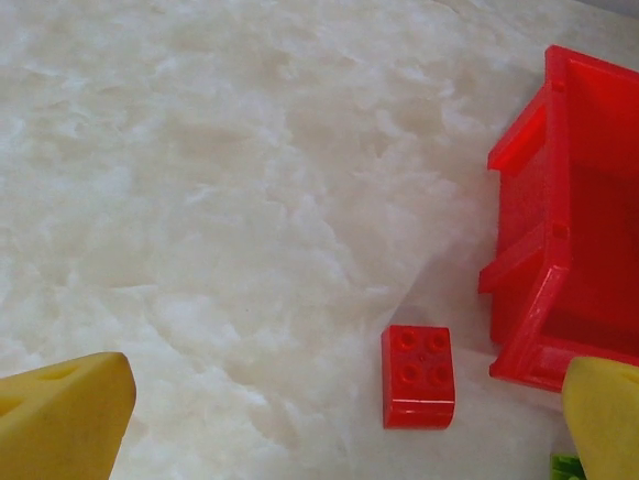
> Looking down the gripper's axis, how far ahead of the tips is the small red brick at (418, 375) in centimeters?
8.4
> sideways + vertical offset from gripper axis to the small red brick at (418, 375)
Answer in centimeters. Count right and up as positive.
[+3.4, -8.7]
